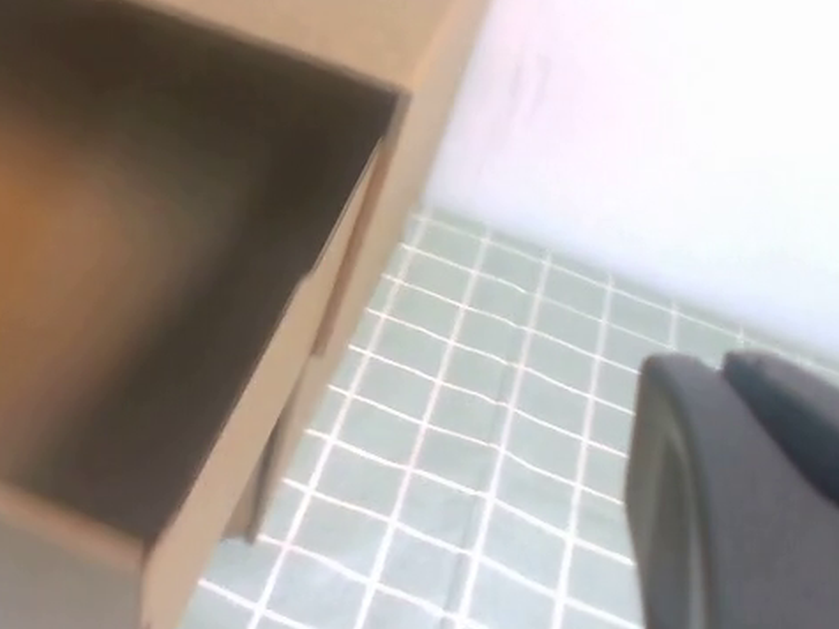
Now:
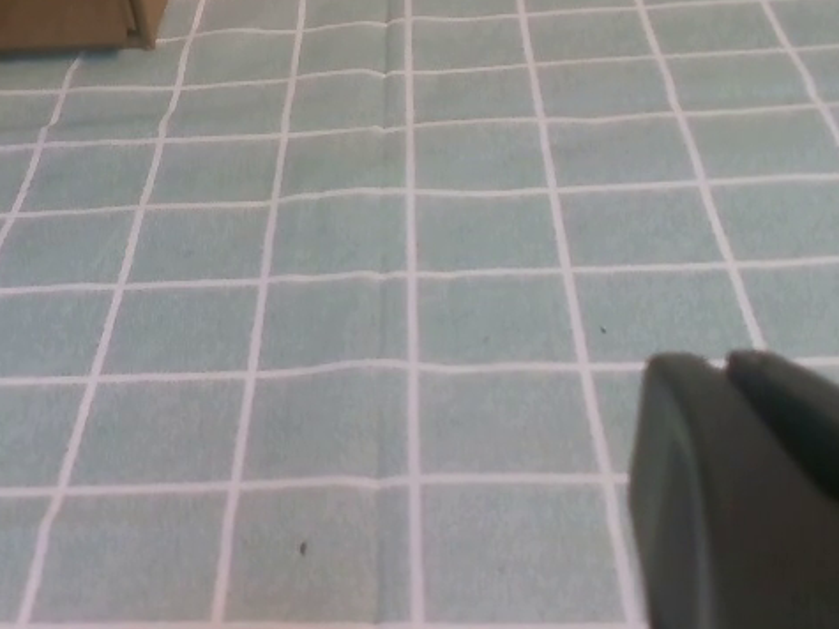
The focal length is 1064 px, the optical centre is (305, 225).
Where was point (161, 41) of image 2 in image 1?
[262, 538]
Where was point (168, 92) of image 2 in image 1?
[251, 613]
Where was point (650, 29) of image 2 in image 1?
out of view
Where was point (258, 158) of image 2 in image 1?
out of view
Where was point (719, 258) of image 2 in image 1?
out of view
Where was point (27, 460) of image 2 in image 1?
out of view
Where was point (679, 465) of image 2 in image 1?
on the gripper
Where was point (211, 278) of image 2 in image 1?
out of view
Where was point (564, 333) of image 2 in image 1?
out of view
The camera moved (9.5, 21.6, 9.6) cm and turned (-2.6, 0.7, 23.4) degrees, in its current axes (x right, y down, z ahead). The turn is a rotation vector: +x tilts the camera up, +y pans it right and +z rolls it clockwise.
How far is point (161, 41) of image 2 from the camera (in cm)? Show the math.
In image 1: (262, 538)
Lens distortion: small
With the camera's turn undone = (262, 538) rotated by (2.6, -0.7, -23.4) degrees = (367, 482)
Shift in y = 482 - 41 = 441 px
Pixels from centre = 482 - 225 = 257 px
Depth = (focal length * move down - pixels from centre * move ahead) / shift = (1064 * 21.6 - 257 * 9.6) / 441 = (22982.4 - 2467.2) / 441 = 20515.2 / 441 = 46.5 cm
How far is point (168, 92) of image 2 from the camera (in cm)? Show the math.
In image 1: (251, 613)
Lens distortion: small
With the camera's turn undone = (251, 613) rotated by (2.6, -0.7, -23.4) degrees = (386, 553)
Shift in y = 553 - 92 = 461 px
Pixels from centre = 553 - 225 = 328 px
Depth = (focal length * move down - pixels from centre * move ahead) / shift = (1064 * 21.6 - 328 * 9.6) / 461 = (22982.4 - 3148.8) / 461 = 19833.6 / 461 = 43.0 cm
